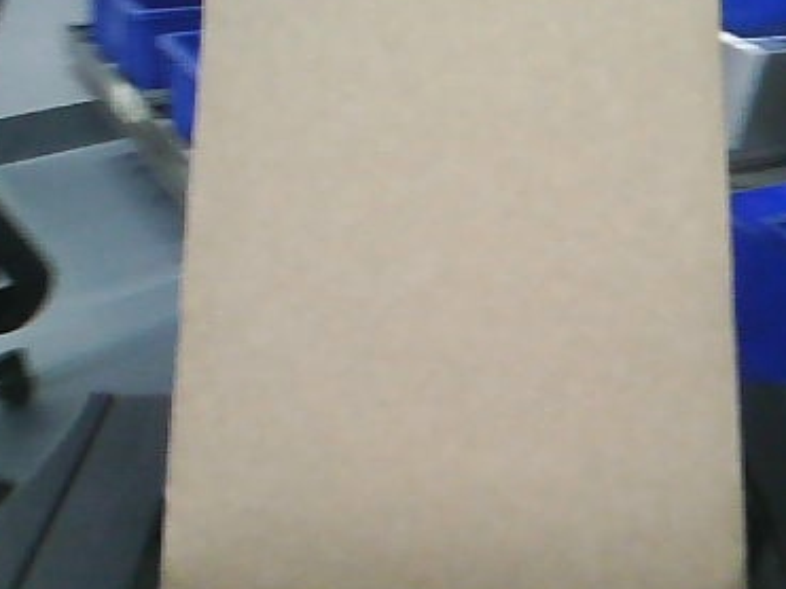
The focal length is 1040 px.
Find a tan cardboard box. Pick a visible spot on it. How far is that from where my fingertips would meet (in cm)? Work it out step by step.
Where the fingertips would meet: at (445, 434), depth ≈ 12.0 cm
Tan cardboard box: at (452, 123), depth ≈ 8.8 cm
Forward = object depth - fingertip depth = 8.8 - 12.0 = -3.2 cm
Right of the fingertips ≈ 0.1 cm
Down from the fingertips ≈ -3.4 cm
Total distance = sqrt(forward^2 + right^2 + down^2) = sqrt((-3.2)^2 + 0.1^2 + (-3.4)^2) = 4.7 cm
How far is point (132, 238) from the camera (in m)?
2.238
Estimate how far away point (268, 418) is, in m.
0.082
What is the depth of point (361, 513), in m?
0.081
